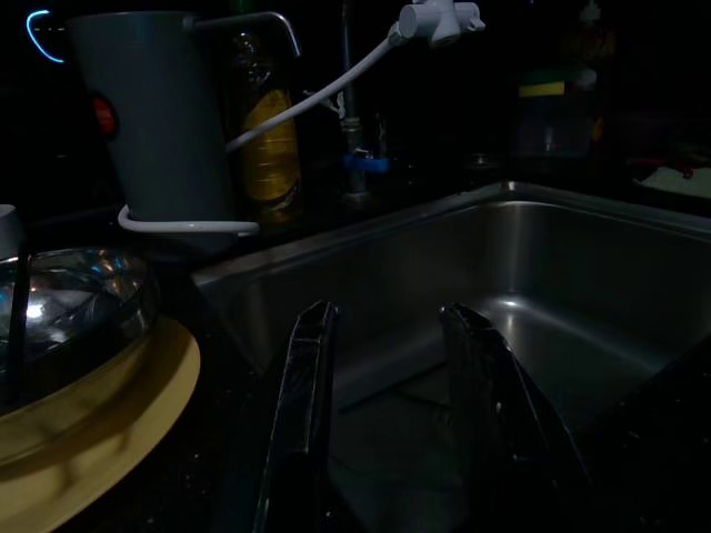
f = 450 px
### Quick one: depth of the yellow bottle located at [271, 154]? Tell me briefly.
572 mm or so.

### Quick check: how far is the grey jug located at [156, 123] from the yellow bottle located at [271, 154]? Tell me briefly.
Estimated: 164 mm.

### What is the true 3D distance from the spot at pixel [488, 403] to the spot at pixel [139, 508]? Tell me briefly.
My estimate is 201 mm.

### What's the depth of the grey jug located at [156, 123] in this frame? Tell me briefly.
Maybe 431 mm.

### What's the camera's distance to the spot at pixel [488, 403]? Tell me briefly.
It's roughly 75 mm from the lens.

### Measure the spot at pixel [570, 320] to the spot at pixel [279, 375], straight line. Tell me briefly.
That's roughly 679 mm.

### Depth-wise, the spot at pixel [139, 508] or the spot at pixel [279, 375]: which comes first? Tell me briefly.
That would be the spot at pixel [279, 375].

